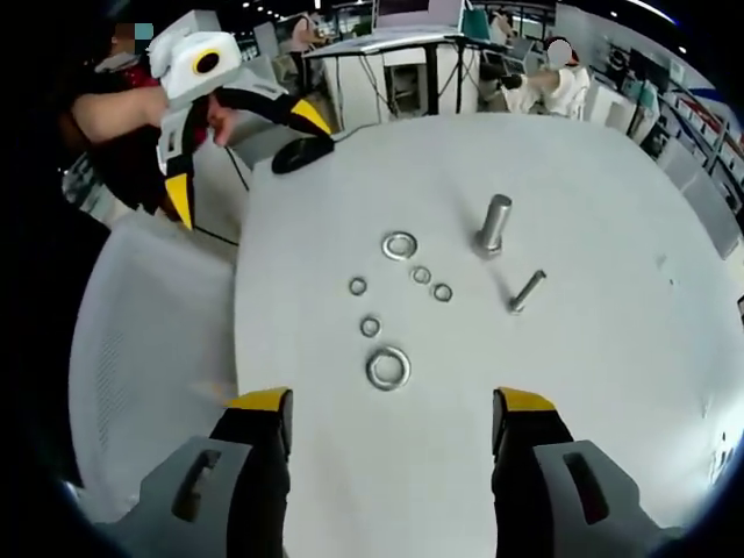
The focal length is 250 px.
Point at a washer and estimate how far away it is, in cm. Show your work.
Location: (386, 351)
Opposite edges: (388, 345), (388, 391)
Apparent size = 391 − 345 = 46 px
Actual size ≈ 3.7 cm
Depth = focal length × actual size ÷ apparent size = 250 × 3.7 ÷ 46 = 20.1 cm
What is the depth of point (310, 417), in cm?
17.3
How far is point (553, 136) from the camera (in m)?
0.35
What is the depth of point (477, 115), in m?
0.39
